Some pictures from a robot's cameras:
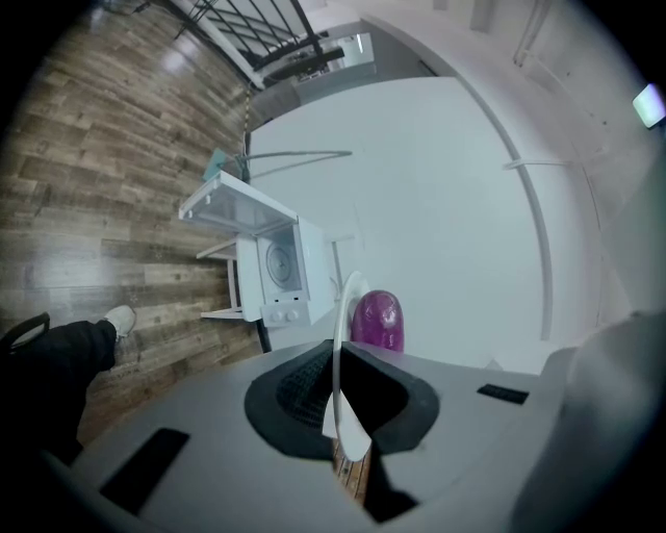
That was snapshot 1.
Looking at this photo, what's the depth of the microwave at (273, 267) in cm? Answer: around 71.9cm
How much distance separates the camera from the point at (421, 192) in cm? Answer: around 78.9cm
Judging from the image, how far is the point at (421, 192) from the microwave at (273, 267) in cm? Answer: around 90.7cm
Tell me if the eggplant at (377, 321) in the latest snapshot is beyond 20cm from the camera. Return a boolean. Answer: false
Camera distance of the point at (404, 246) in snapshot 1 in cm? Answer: around 82.0cm
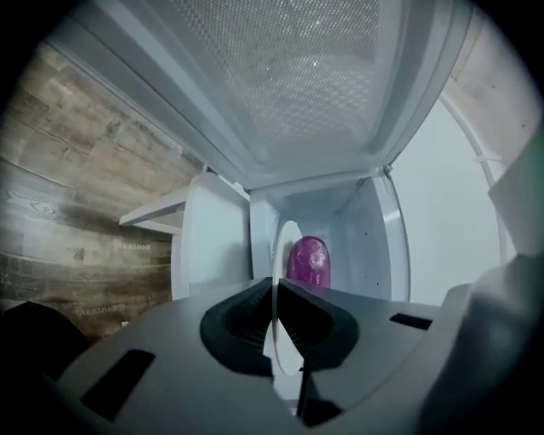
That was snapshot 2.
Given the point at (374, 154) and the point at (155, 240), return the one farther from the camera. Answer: the point at (155, 240)
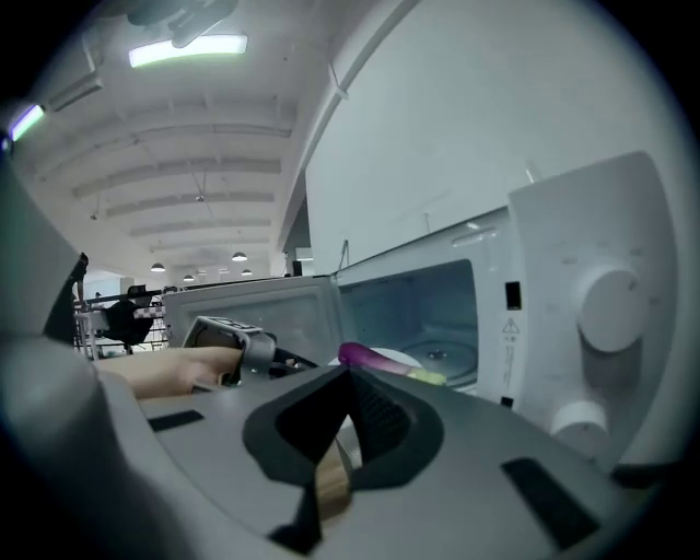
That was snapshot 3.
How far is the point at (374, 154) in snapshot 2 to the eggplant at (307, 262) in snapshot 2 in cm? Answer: around 15.4cm
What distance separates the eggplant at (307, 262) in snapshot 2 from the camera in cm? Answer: around 12.2cm
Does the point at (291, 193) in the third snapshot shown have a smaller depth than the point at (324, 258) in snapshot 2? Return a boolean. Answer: false
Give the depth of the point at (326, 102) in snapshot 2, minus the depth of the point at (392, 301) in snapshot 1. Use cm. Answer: -5.4cm
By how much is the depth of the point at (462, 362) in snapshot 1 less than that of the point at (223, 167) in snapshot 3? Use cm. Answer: 176.5cm
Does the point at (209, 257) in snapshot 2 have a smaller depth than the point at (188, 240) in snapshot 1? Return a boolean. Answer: true
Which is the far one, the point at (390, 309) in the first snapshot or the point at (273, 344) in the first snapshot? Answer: the point at (273, 344) in the first snapshot
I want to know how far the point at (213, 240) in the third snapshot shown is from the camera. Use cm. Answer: around 494.2cm
